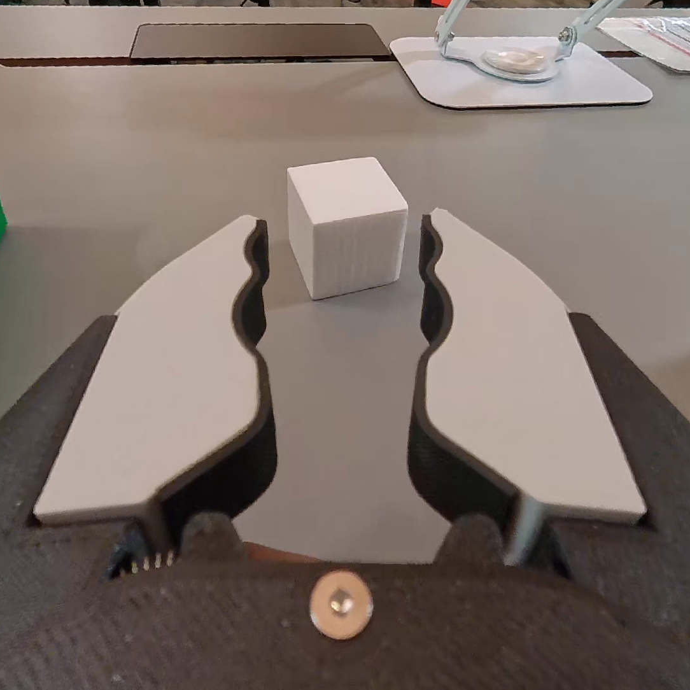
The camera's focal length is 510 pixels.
What's the camera depth reading for the white foam cube at pixel (x=346, y=214) (centimeters)?
22.9 centimeters
Depth estimate for the document stand at pixel (x=526, y=68), please. (Unit: centimeters)
44.4 centimeters
Camera distance of the grey table at pixel (x=599, y=207) (centimeters)?
32.8 centimeters
How far does the grey table at pixel (x=599, y=207) sit from the white foam cube at pixel (x=346, y=214) (centimeters)?
19.8 centimeters
Which of the spot at pixel (x=146, y=130) or the spot at pixel (x=293, y=204) is the shorter distance from the camera?
the spot at pixel (x=293, y=204)
Has the spot at pixel (x=520, y=470) got more than 4 centimeters of space between it and the camera?
yes
